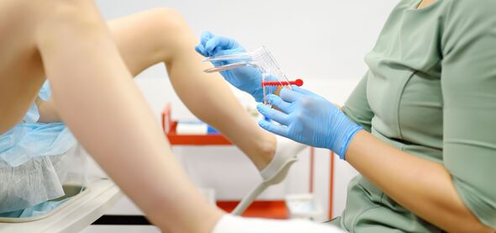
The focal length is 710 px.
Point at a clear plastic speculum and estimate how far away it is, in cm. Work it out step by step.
Location: (255, 62)
Edges: (205, 58), (288, 80)
Apparent span = sqrt((288 - 205)^2 + (80 - 58)^2) = 86 px
Physical span: about 15.6 cm
Depth = focal length * physical span / apparent span = 710 * 15.6 / 86 = 128.8 cm
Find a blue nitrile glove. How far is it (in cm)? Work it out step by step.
Location: (308, 120)
Edges: (259, 104), (352, 136)
Apparent span = sqrt((352 - 259)^2 + (136 - 104)^2) = 98 px
Physical span: about 15.8 cm
Depth = focal length * physical span / apparent span = 710 * 15.8 / 98 = 114.5 cm
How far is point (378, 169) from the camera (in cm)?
104.4
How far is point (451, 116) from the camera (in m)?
0.986
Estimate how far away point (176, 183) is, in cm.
94.1
